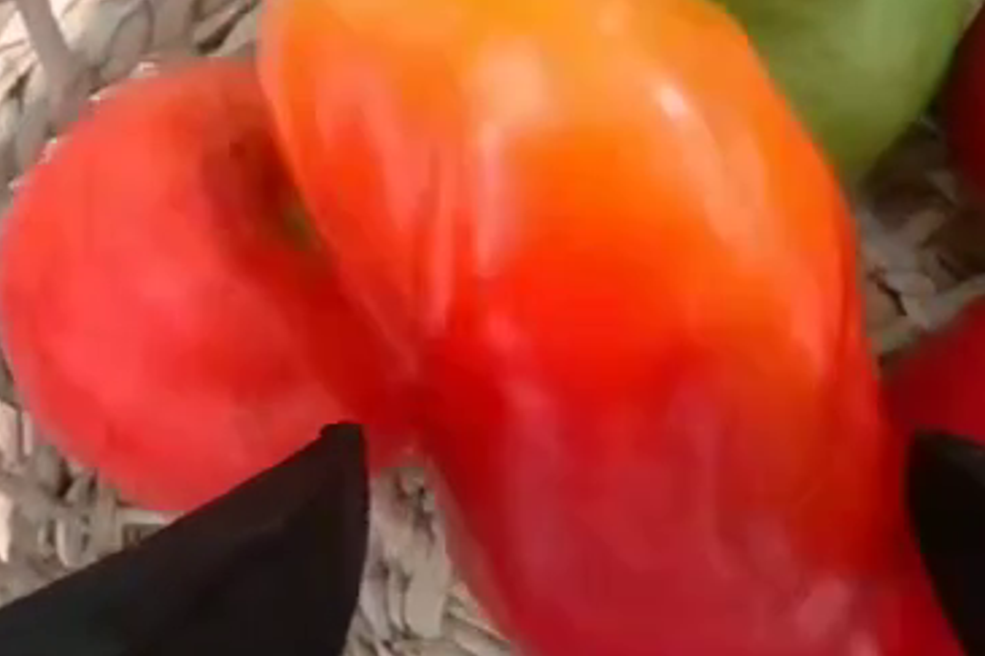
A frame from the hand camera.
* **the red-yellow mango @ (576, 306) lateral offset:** 0.01 m left.
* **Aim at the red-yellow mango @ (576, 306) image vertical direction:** Up.
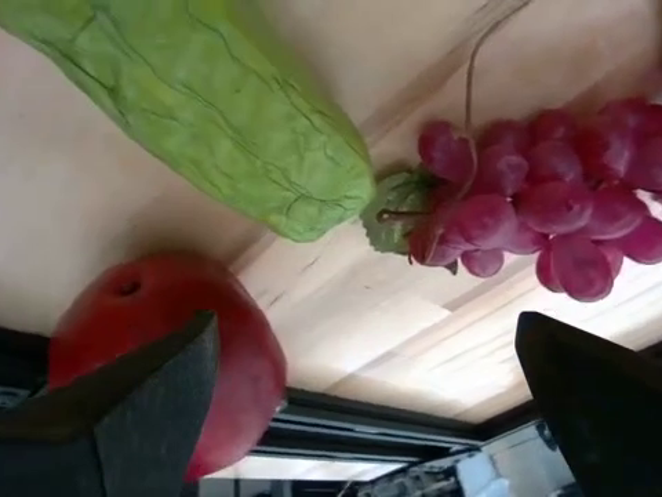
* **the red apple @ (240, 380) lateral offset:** 0.04 m left.
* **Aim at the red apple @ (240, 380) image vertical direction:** Down.
